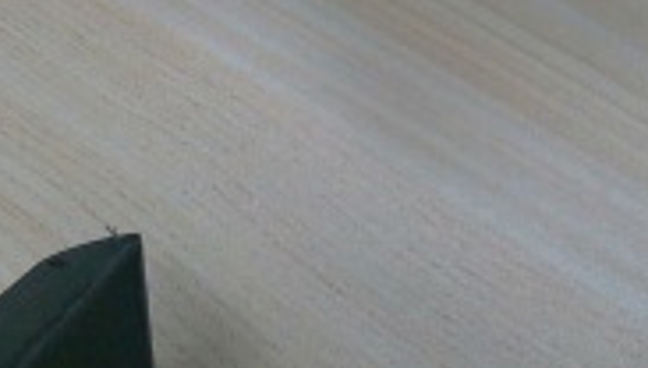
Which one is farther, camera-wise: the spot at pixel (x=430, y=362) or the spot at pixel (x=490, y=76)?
The spot at pixel (x=490, y=76)
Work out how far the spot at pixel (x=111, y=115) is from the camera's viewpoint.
12.9 centimeters
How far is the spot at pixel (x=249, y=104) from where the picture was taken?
12.8 centimeters
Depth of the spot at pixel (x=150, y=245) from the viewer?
11.6 centimeters
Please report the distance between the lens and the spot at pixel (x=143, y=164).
12.3 centimeters
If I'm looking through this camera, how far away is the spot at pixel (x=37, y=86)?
13.3 centimeters
